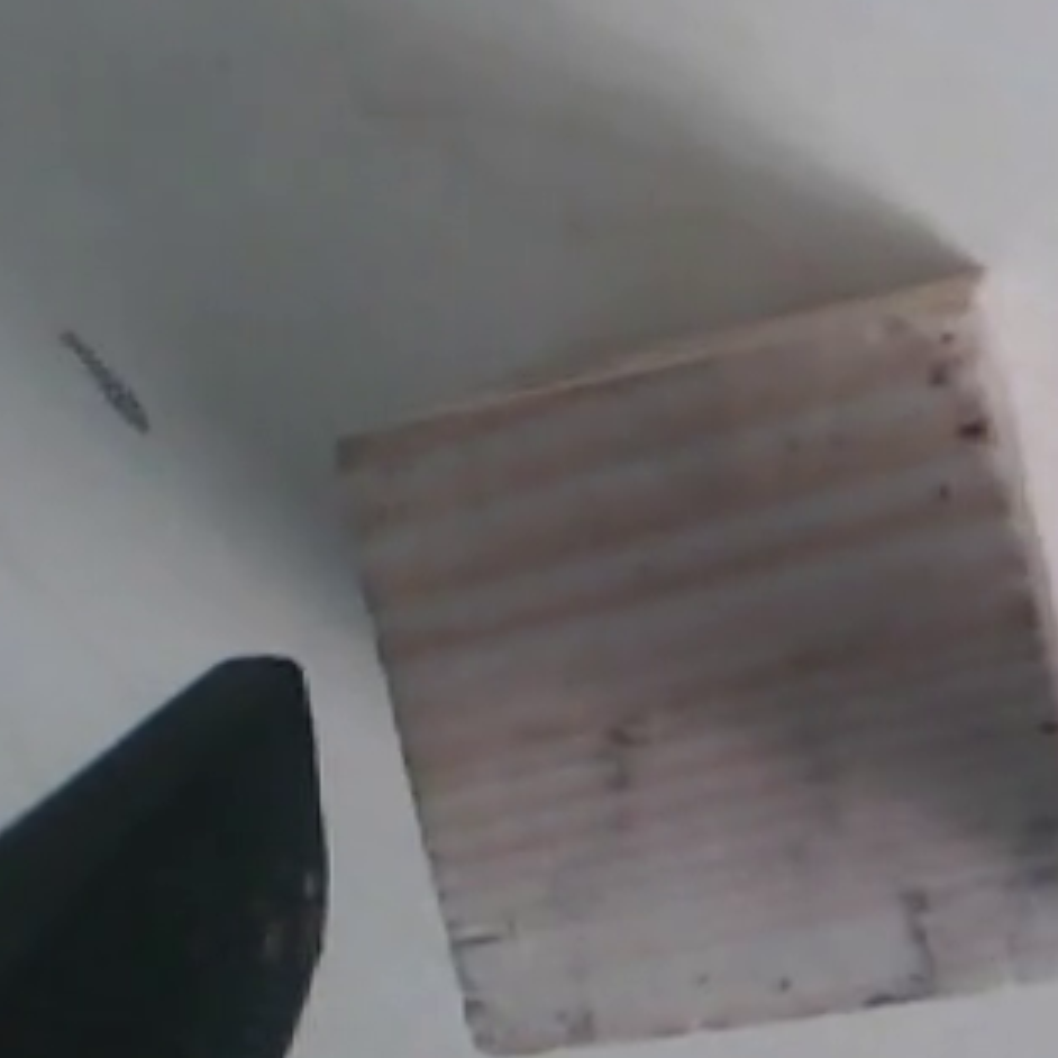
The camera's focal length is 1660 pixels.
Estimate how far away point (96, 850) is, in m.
0.09
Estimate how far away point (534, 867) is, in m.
0.13
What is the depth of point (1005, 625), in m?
0.12
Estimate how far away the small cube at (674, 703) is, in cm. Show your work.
Real size: about 5.0 cm
Edges: (409, 764), (1050, 617)
Size in pixels = sqrt((1050 - 409)^2 + (764 - 617)^2) = 658 px
Depth = focal length * real size / size in pixels = 1660 * 5.0 / 658 = 12.6 cm
